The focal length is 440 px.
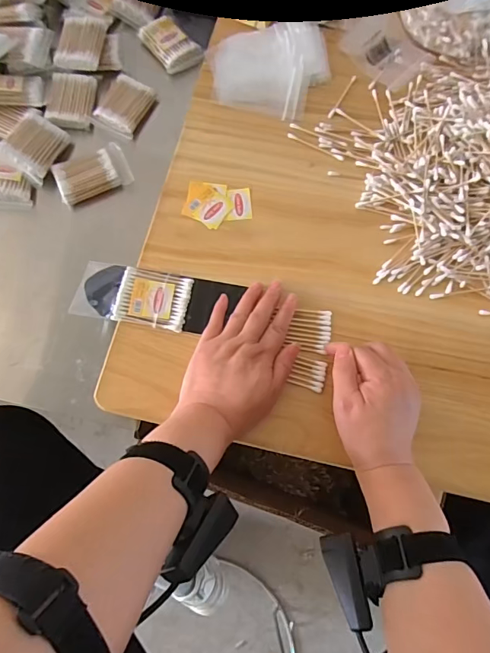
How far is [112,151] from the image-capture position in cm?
55.2

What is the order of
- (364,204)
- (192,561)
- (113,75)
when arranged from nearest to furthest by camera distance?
(192,561)
(364,204)
(113,75)

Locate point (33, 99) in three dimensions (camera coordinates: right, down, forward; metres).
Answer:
(-0.271, -0.291, 0.558)

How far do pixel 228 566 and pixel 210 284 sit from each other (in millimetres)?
633

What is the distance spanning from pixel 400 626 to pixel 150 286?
0.364 m

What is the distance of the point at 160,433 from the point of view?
0.348 metres

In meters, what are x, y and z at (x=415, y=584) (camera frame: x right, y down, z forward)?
(0.122, 0.185, 0.312)

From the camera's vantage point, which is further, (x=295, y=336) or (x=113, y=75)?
(x=113, y=75)

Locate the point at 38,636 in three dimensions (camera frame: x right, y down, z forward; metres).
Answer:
(-0.094, 0.142, 0.199)

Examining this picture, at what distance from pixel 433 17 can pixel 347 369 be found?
1.432 feet

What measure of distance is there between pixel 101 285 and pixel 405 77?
445mm

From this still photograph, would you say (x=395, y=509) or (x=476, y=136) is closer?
(x=395, y=509)

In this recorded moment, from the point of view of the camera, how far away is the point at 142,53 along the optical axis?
611mm

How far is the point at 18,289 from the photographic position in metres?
0.514

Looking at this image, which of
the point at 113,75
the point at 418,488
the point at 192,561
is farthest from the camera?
the point at 113,75

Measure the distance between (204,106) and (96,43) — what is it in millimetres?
184

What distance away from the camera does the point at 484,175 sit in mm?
467

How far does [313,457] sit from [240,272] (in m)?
0.207

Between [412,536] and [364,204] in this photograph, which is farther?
[364,204]

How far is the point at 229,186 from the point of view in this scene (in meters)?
0.504

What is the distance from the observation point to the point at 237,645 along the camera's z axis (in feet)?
2.662

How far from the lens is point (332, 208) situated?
500 mm

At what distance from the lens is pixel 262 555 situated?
864mm
